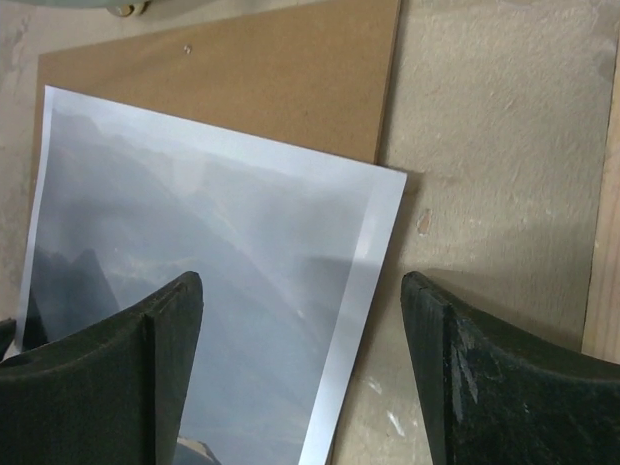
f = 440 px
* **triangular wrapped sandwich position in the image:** Not found.
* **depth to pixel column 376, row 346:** 6 inches.
